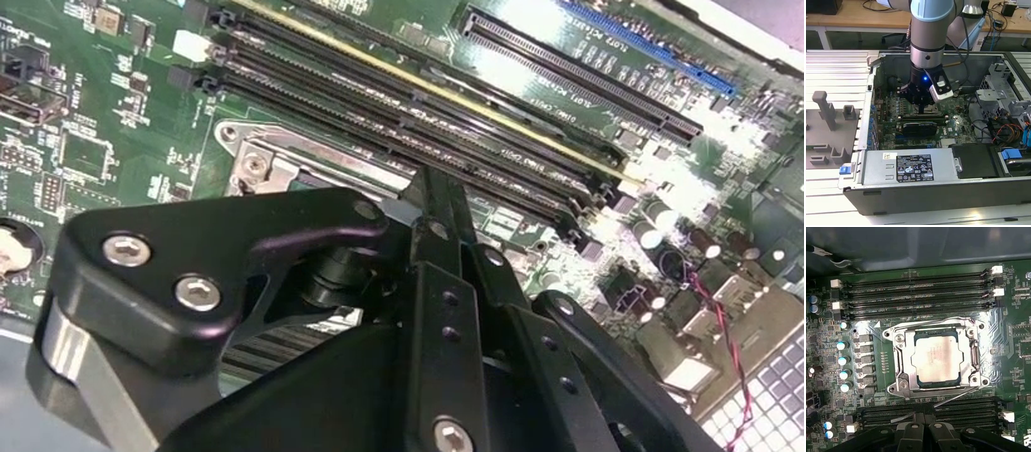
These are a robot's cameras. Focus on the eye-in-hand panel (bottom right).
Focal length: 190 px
Input: Determine whether the cpu at pixel 937,359 is located at a distance greater than 9 cm from the camera. True or false?
Output: True.
Input: Could you check if pixel 1008,313 is closer to the camera than 10 cm? True or false?
Output: False.
Input: depth from camera for the metal-framed socket at pixel 898,360
Use centimeters. A rough figure will do. Digits only.
Output: 18
